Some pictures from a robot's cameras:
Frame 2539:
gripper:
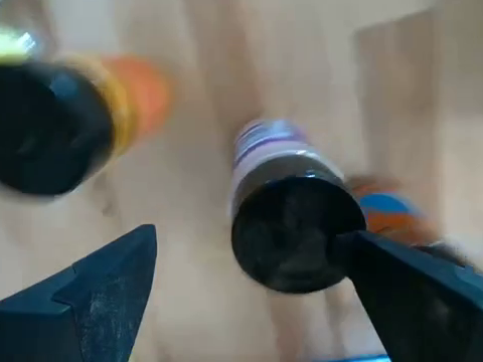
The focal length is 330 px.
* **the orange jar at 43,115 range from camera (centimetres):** 9
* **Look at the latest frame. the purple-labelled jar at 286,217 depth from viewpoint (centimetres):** 11
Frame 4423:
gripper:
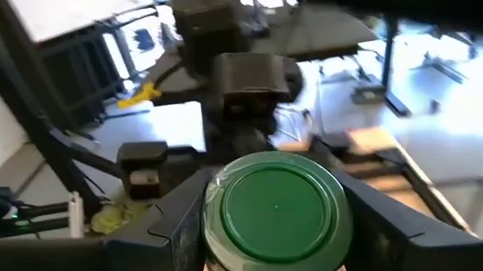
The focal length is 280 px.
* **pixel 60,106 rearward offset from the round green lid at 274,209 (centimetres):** 233
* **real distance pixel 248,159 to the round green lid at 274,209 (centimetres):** 2
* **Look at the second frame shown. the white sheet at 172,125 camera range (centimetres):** 251
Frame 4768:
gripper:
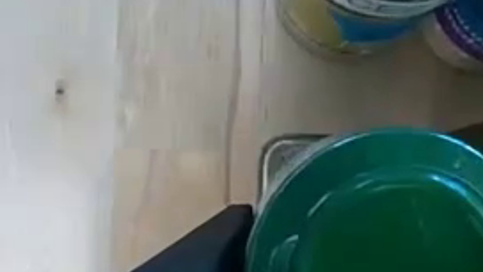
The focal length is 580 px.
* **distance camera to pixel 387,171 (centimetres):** 8
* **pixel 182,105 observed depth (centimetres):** 23
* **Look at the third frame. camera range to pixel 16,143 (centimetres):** 24
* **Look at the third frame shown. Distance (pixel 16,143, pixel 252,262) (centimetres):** 18
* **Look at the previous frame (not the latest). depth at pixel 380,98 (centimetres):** 242
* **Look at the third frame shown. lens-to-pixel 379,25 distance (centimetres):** 15
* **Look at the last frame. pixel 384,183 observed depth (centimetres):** 8
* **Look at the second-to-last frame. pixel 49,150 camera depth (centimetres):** 55
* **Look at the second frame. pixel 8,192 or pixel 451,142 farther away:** pixel 451,142
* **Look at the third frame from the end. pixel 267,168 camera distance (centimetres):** 12
